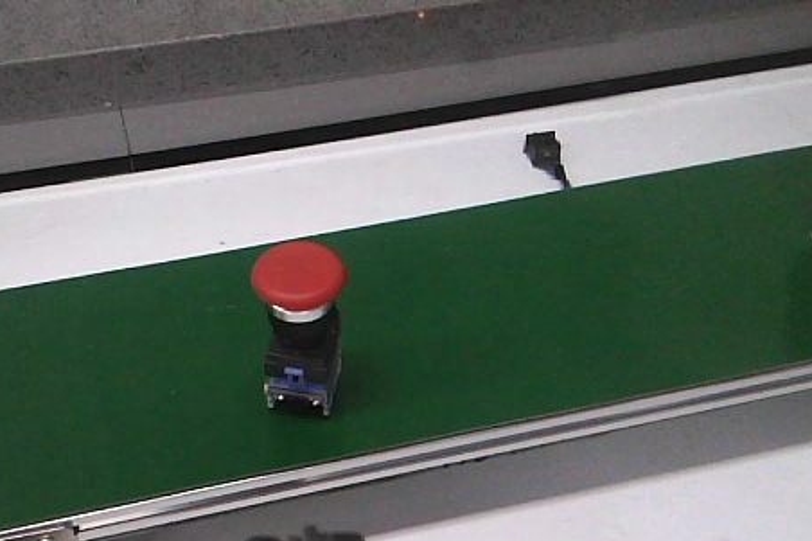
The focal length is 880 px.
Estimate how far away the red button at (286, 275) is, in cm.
35.0
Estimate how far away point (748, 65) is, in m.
0.69
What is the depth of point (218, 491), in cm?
38.4
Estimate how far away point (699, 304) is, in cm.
44.1
